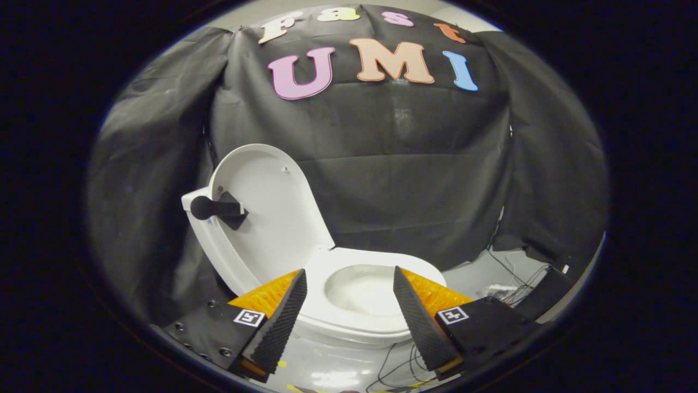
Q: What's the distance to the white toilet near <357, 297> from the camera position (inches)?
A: about 20.1 inches
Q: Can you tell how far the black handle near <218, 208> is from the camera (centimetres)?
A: about 25.1 centimetres
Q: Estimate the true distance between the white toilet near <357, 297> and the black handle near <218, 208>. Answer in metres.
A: about 0.496 metres
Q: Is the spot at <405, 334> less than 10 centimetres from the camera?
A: no
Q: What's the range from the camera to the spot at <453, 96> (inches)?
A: about 23.1 inches
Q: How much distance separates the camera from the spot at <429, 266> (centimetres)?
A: about 39.8 centimetres
